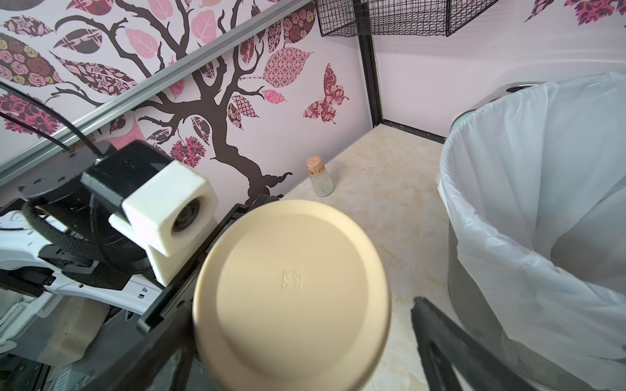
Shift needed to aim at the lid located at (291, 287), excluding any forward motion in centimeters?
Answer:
0.7 left, 1.0 up
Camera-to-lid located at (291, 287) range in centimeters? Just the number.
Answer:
9.5
